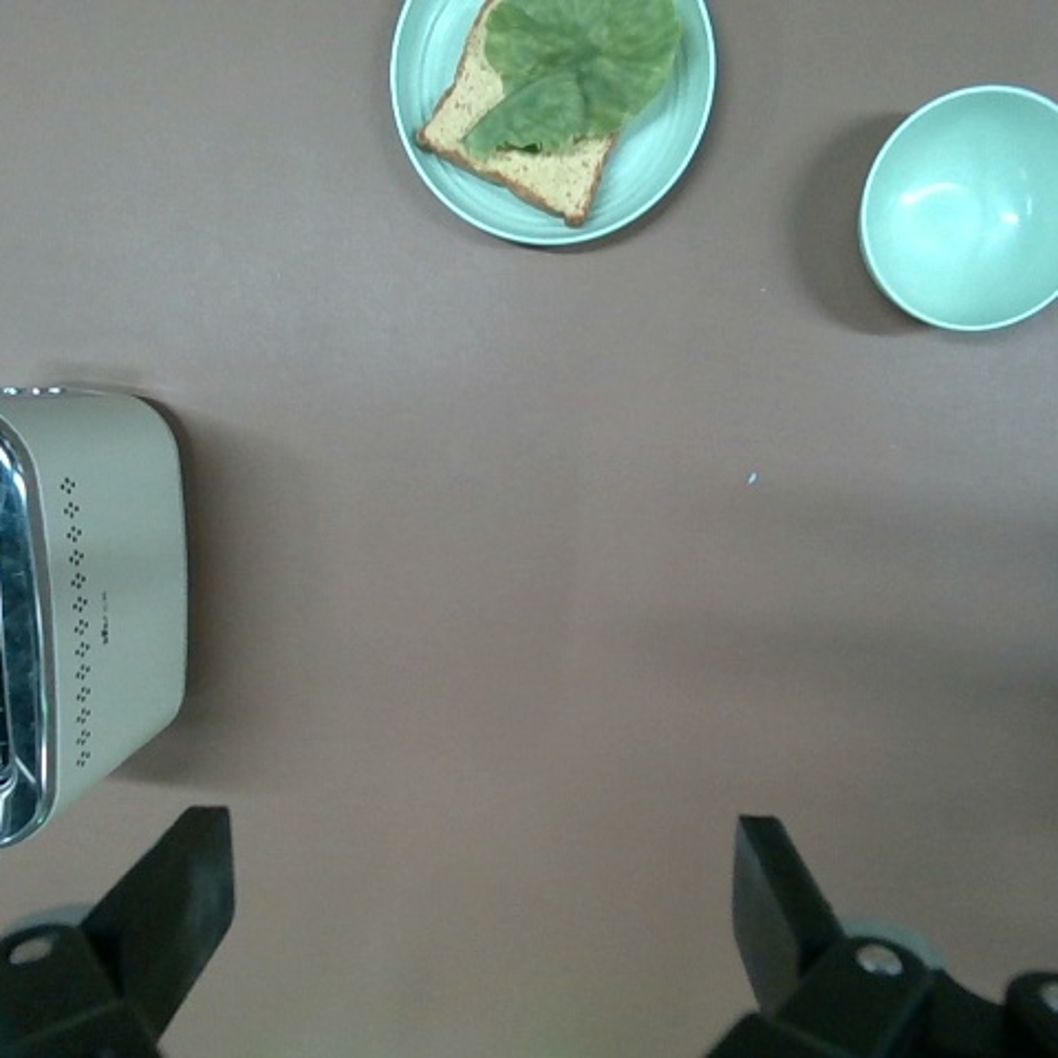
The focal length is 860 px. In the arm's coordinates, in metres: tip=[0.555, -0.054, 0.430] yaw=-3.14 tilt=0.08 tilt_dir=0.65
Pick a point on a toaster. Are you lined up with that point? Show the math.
Toaster: at (18, 508)
Where the gripper would land: (566, 541)
Error right in the image ≈ -0.268 m
Error up in the image ≈ 0.045 m
Image right, in the arm's axes = (cos(yaw), sin(yaw)) = (cos(-3.14), sin(-3.14)) = (-1.000, -0.002)
Image up, in the arm's axes = (-sin(yaw), cos(yaw)) = (0.002, -1.000)
Move = error right * image right + error up * image up = -0.268 * (-1.000, -0.002) + 0.045 * (0.002, -1.000) = (0.268, -0.044) m
Target = tip + move = (0.555, -0.054) + (0.268, -0.044) = (0.823, -0.098) m
Distance to move = sqrt(0.268^2 + (-0.044)^2) = 0.272 m
Lined up (within 0.02 m)? 0.272 >= 0.02, so no
